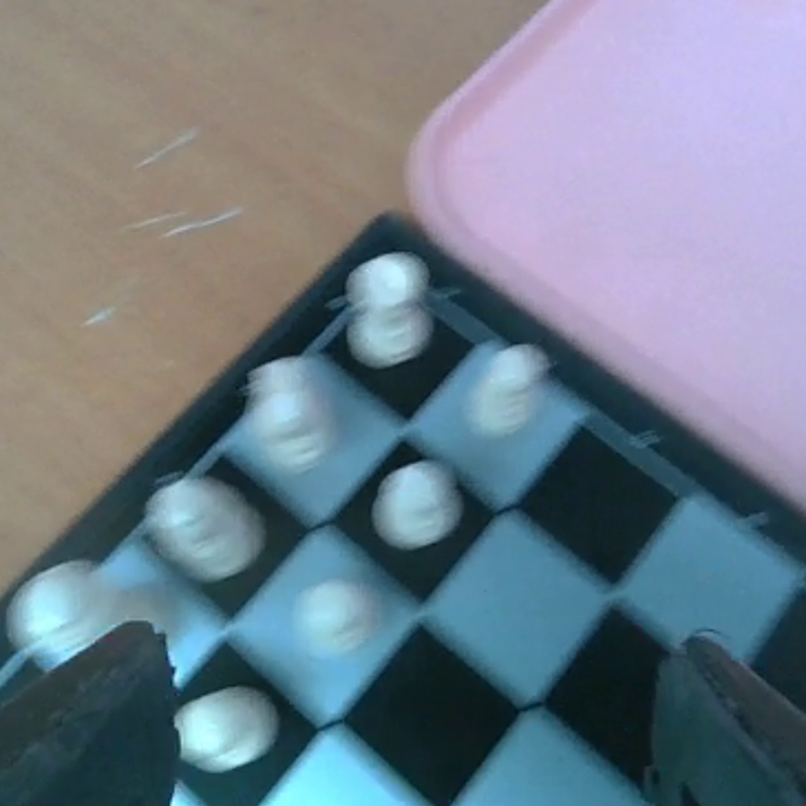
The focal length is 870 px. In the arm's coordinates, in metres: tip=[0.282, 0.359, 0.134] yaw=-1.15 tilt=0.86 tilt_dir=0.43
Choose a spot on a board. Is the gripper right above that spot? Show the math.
Board: pixel (460, 762)
Going straight down, the gripper lands at: (432, 715)
Offset right in the image ~ 0.007 m
Offset up in the image ~ -0.010 m
Image right, in the arm's axes = (cos(yaw), sin(yaw)) = (cos(-1.15), sin(-1.15)) = (0.408, -0.913)
Image up, in the arm's axes = (-sin(yaw), cos(yaw)) = (0.913, 0.408)
Move = offset right * image right + offset up * image up = 0.007 * (0.408, -0.913) + (-0.010) * (0.913, 0.408) = (-0.006, -0.010) m
Goal = tip + move = (0.282, 0.359) + (-0.006, -0.010) = (0.276, 0.349) m
Distance to move = sqrt((-0.006)**2 + (-0.010)**2) = 0.012 m
Lined up (within 0.02 m)? 0.012 < 0.02, so yes
